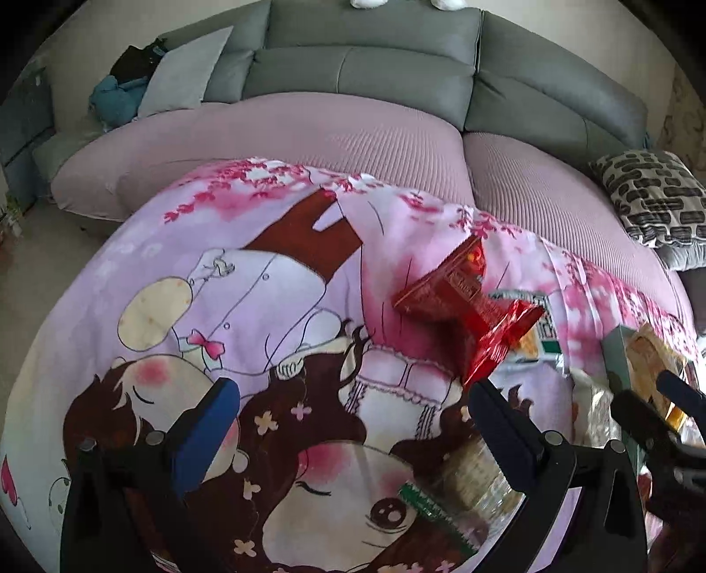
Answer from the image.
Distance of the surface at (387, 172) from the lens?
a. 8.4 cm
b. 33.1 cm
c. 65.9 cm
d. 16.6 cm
b

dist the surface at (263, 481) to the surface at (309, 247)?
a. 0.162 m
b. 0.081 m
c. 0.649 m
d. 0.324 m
a

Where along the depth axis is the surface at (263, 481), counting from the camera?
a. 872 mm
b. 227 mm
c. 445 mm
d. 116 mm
d

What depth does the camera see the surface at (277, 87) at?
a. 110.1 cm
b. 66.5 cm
b

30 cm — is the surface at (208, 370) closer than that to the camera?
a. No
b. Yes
b

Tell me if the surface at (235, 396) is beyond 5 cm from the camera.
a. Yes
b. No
a

